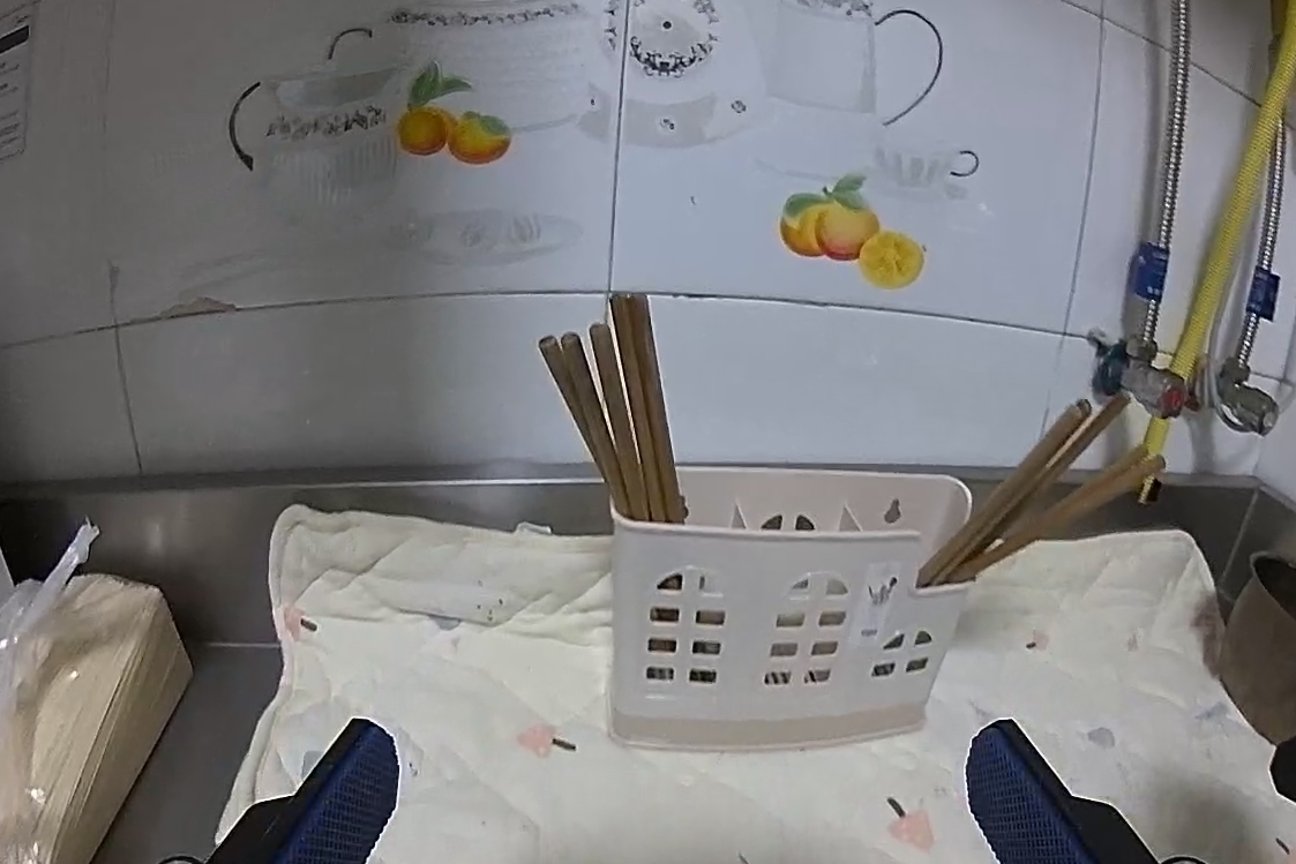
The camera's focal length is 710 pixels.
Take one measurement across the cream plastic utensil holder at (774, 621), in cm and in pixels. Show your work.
Physical size ≈ 15.5 cm
Edges: (786, 746), (793, 470)
Apparent size = √((793 - 786)² + (746 - 470)²) = 276 px
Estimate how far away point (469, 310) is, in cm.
39.0
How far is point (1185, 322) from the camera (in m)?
0.465
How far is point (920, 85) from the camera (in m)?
0.362
